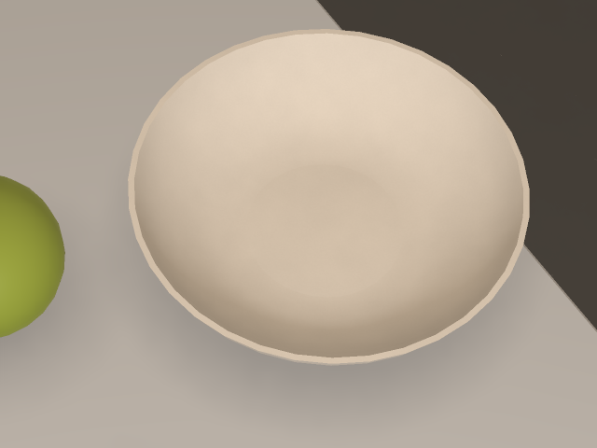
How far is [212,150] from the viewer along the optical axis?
2.451 feet

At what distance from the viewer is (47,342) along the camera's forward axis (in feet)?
2.30

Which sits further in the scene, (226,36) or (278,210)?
(226,36)

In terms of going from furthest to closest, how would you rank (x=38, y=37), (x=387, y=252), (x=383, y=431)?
(x=38, y=37) → (x=387, y=252) → (x=383, y=431)

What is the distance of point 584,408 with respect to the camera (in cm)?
69.3

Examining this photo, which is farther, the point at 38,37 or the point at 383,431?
the point at 38,37

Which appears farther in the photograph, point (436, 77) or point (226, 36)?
point (226, 36)

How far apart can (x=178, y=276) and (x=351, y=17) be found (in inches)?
52.52

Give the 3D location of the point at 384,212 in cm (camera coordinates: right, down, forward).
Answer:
(4.5, -0.6, 74.4)

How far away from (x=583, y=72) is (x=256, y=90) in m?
1.27

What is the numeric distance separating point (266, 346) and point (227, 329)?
27 mm

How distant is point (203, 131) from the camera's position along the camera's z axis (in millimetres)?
746

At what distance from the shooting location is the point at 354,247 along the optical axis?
731 millimetres

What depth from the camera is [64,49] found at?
0.80 m

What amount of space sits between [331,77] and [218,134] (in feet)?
0.22

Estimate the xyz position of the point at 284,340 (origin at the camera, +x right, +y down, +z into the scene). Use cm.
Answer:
(-0.6, 5.5, 68.6)

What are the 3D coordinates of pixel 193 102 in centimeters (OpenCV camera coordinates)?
(-5.4, -6.3, 74.1)

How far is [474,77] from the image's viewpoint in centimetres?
193.6

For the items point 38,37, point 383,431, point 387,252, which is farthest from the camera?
point 38,37

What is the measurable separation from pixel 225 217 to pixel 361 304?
0.08 meters

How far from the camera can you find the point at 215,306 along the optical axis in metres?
0.69

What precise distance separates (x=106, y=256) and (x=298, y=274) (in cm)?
9.7

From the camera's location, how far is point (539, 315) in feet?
2.36
